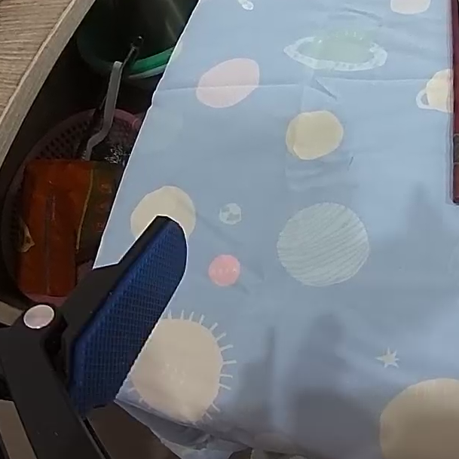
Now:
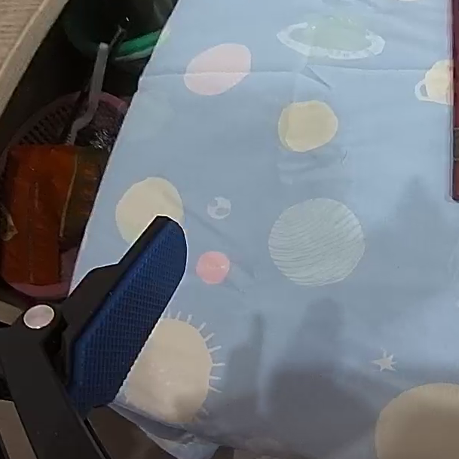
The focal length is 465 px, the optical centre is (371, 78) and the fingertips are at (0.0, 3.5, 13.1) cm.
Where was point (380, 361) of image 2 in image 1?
[384, 357]
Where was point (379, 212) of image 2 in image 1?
[383, 216]
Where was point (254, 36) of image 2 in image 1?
[262, 51]
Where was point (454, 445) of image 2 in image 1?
[456, 439]
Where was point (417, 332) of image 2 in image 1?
[419, 330]
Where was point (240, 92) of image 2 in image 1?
[250, 104]
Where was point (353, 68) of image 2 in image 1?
[358, 79]
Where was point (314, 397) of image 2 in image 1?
[322, 393]
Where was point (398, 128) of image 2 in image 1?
[400, 135]
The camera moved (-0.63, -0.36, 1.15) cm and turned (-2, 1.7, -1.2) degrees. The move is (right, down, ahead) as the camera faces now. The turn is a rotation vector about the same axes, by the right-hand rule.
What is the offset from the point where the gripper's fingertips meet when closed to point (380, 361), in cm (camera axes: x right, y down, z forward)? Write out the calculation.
Match in image 1: (384, 357)
Lens distortion: large, but it has little effect on this depth
Corrected for the turn = (384, 357) rotated by (2, -1.7, 1.2) degrees = (365, 335)
Disparity in y = 335 - 361 = -26 px
Pixels from centre = 335 - 78 = 257 px
Depth = (focal length · move down - pixels from centre · move ahead) / disparity = (465 · (-0.36) - 257 · 1.15) / (-26) = (-167.4 - 295.55) / (-26) = -462.95 / (-26) = 17.8 cm
Right of the camera ≈ 0.4 cm
Down from the camera ≈ 12.5 cm
From the fingertips = (right, down, depth) - fingertips = (0.4, 12.5, 17.8) - (0.0, 3.5, 13.1) = (0.4, 9.0, 4.7) cm
Would the fingertips close on that exact spot? no
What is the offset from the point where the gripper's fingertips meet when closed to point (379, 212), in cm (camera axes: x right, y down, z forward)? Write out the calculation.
Match in image 1: (383, 216)
Lens distortion: small
Corrected for the turn = (383, 216) rotated by (2, -1.7, 1.2) degrees = (366, 199)
Disparity in x = 366 - 379 = -13 px
Pixels from centre = 366 - 371 = -5 px
Depth = (focal length · move right - pixels from centre · move ahead) / disparity = (465 · (-0.63) - (-5) · 1.15) / (-13) = (-292.95 - (-5.75)) / (-13) = -287.2 / (-13) = 22.1 cm
Right of the camera ≈ 0.4 cm
Down from the camera ≈ 6.6 cm
From the fingertips = (right, down, depth) - fingertips = (0.4, 6.6, 22.1) - (0.0, 3.5, 13.1) = (0.4, 3.1, 9.0) cm
Would the fingertips close on that exact spot? no
